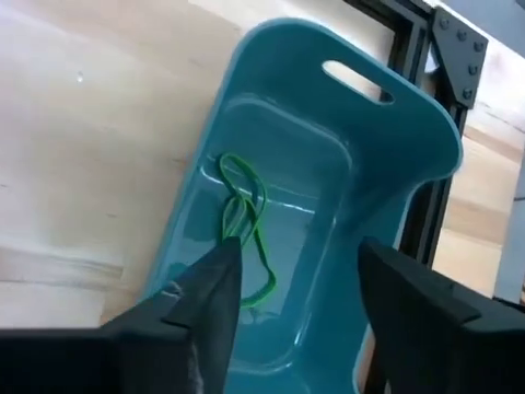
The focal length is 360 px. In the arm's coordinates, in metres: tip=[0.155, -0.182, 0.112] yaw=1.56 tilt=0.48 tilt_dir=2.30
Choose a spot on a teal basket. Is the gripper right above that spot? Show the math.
Teal basket: pixel (342, 151)
Going straight down, the gripper lands at: (219, 217)
Error right in the image ≈ 0.092 m
Error up in the image ≈ 0.045 m
Image right, in the arm's axes = (cos(yaw), sin(yaw)) = (cos(1.56), sin(1.56)) = (0.011, 1.000)
Image up, in the arm's axes = (-sin(yaw), cos(yaw)) = (-1.000, 0.011)
Move = error right × image right + error up × image up = 0.092 × (0.011, 1.000) + 0.045 × (-1.000, 0.011) = (-0.044, 0.092) m
Target = tip + move = (0.155, -0.182) + (-0.044, 0.092) = (0.111, -0.090) m
Length of the move = √((-0.044)² + 0.092²) = 0.102 m
Lined up (within 0.02 m)? 0.102 ≥ 0.02, so no
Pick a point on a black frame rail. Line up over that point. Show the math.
Black frame rail: pixel (427, 29)
Going straight down, the gripper lands at: (219, 217)
Error right in the image ≈ 0.158 m
Error up in the image ≈ 0.141 m
Image right, in the arm's axes = (cos(yaw), sin(yaw)) = (cos(1.56), sin(1.56)) = (0.011, 1.000)
Image up, in the arm's axes = (-sin(yaw), cos(yaw)) = (-1.000, 0.011)
Move = error right × image right + error up × image up = 0.158 × (0.011, 1.000) + 0.141 × (-1.000, 0.011) = (-0.139, 0.160) m
Target = tip + move = (0.155, -0.182) + (-0.139, 0.160) = (0.016, -0.022) m
Length of the move = √((-0.139)² + 0.160²) = 0.212 m
Lined up already (within 0.02 m)? 0.212 ≥ 0.02, so no
